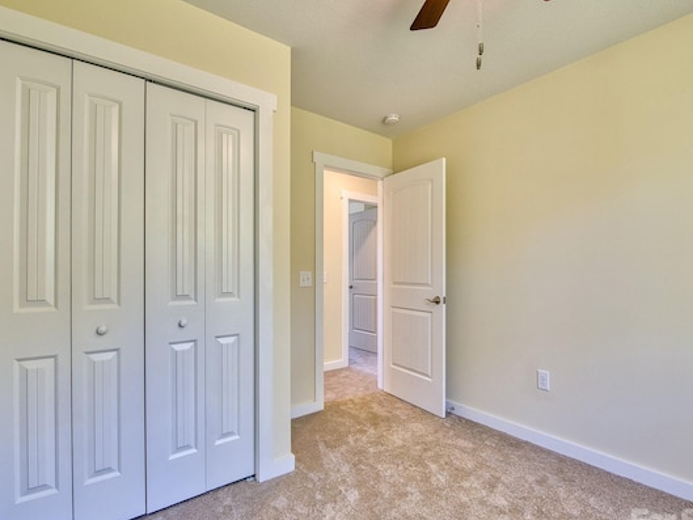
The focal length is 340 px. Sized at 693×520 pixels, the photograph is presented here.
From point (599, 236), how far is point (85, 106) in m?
2.66

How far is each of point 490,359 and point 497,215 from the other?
1.06m

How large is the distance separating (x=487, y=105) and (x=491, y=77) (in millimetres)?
303

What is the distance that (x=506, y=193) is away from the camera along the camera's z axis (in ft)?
8.12

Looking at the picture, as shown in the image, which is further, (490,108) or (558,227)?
(490,108)

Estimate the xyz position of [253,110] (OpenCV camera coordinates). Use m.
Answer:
(-0.50, -0.80, 1.89)

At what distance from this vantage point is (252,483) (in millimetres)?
1781

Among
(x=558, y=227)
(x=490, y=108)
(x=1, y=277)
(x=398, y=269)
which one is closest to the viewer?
(x=1, y=277)

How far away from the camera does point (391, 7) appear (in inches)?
66.3

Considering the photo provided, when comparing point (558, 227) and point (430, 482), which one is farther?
point (558, 227)

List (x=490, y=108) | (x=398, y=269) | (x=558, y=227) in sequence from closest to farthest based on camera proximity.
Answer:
(x=558, y=227) < (x=490, y=108) < (x=398, y=269)

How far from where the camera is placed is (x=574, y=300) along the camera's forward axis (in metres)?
2.10

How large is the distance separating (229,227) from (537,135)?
6.74ft

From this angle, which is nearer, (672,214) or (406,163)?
(672,214)

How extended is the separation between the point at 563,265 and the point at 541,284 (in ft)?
0.61

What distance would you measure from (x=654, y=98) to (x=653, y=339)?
1.27 m

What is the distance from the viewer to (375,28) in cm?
183

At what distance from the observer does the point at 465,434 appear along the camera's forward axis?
2362 mm

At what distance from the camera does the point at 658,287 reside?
1.79 m

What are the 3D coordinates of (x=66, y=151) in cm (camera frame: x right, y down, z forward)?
(-113, -44, 141)

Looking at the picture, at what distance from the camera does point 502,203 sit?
249 centimetres

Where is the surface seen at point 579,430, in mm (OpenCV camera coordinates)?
(1414, 1035, 2046)

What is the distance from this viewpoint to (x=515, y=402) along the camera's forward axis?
236cm
